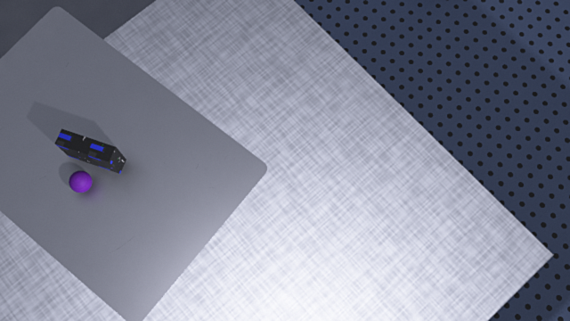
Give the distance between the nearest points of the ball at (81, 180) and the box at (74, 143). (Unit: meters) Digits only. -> 0.02
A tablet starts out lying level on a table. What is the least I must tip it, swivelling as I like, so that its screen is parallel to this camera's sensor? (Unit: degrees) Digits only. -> 17
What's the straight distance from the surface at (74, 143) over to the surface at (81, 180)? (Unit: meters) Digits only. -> 0.07
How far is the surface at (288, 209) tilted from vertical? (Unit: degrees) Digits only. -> 90
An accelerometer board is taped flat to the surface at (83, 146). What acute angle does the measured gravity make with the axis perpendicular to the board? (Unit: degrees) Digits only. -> 1
